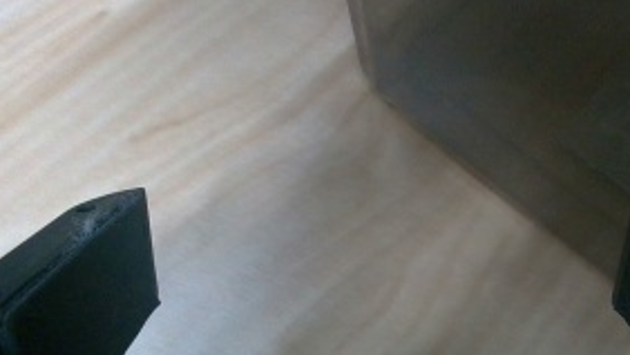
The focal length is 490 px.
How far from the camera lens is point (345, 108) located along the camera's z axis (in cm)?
16.4

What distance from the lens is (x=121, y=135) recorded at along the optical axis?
170 millimetres

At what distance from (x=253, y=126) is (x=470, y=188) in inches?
2.89

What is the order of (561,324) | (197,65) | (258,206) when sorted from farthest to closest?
(197,65), (258,206), (561,324)

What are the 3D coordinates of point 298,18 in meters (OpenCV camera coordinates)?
(-0.006, -0.059, 0.183)

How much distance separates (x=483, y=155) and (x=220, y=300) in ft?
0.295

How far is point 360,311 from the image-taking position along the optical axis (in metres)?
0.134

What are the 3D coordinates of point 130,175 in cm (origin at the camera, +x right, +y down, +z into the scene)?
(-6.0, -0.1, 16.2)

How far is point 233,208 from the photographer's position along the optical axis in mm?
152

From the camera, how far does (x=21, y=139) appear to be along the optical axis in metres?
0.174

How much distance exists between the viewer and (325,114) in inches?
6.43

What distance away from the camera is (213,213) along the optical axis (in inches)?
6.02

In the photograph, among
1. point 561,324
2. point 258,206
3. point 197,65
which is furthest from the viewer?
point 197,65

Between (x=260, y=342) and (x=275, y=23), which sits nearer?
(x=260, y=342)

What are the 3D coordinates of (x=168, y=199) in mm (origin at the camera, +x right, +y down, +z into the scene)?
(-46, 7, 157)

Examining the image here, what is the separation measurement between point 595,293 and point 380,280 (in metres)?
0.059

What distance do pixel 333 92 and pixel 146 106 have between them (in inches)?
2.60

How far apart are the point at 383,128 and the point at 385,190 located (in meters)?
0.022

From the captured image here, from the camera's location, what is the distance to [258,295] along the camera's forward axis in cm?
14.0

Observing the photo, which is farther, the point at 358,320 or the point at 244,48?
the point at 244,48

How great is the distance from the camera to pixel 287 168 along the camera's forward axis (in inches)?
6.16

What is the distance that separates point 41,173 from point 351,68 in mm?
111

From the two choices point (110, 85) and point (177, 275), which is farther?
point (110, 85)
